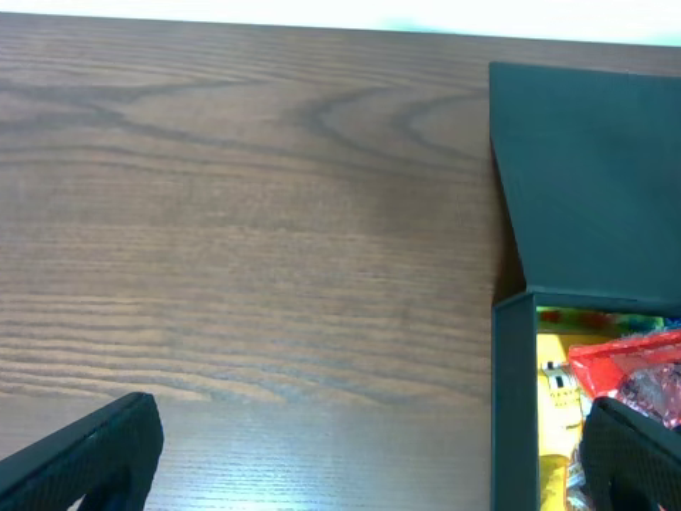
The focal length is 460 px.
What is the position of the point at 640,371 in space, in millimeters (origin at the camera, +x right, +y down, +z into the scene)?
(199, 77, 292)

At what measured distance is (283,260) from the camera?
0.399m

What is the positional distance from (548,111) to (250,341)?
1.140 feet

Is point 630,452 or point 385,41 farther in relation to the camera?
point 385,41

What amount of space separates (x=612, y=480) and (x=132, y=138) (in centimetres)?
44.7

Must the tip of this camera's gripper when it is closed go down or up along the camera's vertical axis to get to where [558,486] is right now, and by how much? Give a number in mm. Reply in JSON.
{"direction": "down", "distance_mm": 125}

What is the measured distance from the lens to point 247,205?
16.21 inches

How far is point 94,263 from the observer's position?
0.401 meters

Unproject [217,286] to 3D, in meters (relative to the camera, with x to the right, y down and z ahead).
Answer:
(-0.103, 0.026, 0.394)

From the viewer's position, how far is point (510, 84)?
0.438 m

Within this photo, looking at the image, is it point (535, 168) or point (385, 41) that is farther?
point (385, 41)

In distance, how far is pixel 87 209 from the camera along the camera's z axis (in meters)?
0.412

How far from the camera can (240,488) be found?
0.356 m

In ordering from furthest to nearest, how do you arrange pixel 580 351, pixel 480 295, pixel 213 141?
pixel 213 141, pixel 480 295, pixel 580 351

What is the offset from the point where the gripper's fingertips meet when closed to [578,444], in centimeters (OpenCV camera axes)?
(16.2, 9.9, 21.7)

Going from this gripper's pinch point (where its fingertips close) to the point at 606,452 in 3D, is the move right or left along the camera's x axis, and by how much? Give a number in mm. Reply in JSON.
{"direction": "right", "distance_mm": 45}

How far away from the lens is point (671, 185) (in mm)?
382

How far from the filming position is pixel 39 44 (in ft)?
1.493

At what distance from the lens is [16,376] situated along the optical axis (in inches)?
14.92

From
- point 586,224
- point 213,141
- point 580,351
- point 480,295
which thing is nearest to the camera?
point 580,351

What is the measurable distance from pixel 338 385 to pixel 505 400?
0.131m

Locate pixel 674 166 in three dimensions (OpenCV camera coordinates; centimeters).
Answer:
(30.4, -8.1, 39.9)

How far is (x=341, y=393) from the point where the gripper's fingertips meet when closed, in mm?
287

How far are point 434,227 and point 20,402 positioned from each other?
364 millimetres

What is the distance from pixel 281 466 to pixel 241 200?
22.2 cm

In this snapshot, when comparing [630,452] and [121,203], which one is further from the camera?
[121,203]

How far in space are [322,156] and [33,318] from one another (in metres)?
0.277
